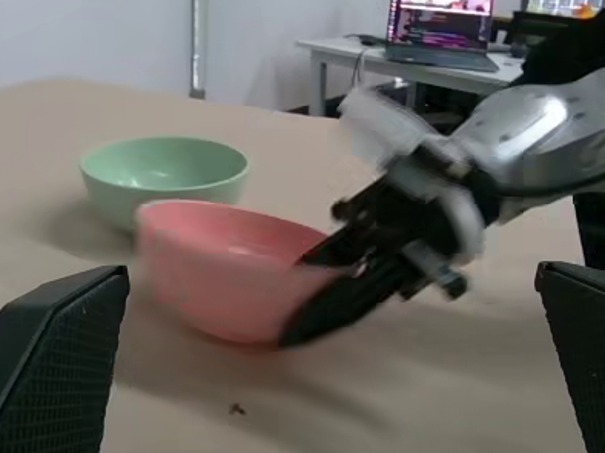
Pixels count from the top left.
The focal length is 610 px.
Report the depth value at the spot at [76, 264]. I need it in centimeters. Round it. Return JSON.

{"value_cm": 42}

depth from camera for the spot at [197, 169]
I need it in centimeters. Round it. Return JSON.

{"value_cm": 53}

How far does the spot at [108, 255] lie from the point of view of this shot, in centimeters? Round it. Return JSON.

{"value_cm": 43}

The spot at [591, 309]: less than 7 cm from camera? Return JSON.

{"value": false}

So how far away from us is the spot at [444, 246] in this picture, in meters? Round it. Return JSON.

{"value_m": 0.30}

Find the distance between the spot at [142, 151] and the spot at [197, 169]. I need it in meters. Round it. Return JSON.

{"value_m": 0.05}

